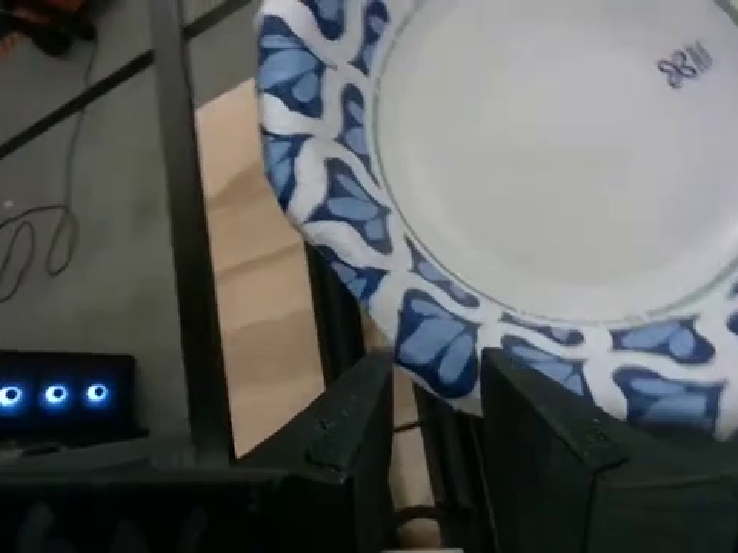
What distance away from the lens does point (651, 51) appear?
0.559 ft

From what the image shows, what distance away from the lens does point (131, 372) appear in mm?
1631

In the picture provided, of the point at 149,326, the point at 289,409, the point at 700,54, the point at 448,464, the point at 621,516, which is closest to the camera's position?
the point at 621,516

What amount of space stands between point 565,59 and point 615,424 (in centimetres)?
15.1

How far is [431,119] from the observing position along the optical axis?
0.567 feet

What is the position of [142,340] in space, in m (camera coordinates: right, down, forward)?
(-0.747, 0.211, 1.673)

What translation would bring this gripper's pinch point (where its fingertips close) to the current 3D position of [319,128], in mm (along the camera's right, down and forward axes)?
(-29, -62, 31)

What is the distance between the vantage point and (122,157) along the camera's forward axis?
185.0 cm

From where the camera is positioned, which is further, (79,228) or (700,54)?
(79,228)

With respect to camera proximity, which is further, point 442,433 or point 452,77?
point 442,433

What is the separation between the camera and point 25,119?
7.282ft

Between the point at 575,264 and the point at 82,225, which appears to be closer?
the point at 575,264

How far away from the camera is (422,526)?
232mm

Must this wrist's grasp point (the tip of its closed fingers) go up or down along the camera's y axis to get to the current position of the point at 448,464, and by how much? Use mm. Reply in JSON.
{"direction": "down", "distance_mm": 69}

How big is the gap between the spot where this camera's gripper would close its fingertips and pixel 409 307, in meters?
0.032

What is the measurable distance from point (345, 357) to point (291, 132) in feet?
0.516

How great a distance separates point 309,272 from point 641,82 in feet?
0.636

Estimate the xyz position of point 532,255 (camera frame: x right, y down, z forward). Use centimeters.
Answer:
(5.6, -0.7, 16.9)

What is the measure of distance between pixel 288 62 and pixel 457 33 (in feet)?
0.235

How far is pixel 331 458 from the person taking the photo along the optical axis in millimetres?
61

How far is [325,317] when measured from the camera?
0.280m

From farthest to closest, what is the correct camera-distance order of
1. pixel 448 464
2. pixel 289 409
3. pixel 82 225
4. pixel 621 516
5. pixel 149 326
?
1. pixel 82 225
2. pixel 149 326
3. pixel 289 409
4. pixel 448 464
5. pixel 621 516

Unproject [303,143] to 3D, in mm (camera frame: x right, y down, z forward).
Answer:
(-17, -35, 133)

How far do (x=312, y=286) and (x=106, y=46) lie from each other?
7.040 ft

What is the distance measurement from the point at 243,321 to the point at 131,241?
5.347 feet

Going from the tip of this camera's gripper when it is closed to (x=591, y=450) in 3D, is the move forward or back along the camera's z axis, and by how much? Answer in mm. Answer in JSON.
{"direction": "back", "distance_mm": 48}

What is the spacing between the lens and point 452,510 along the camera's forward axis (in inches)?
8.95
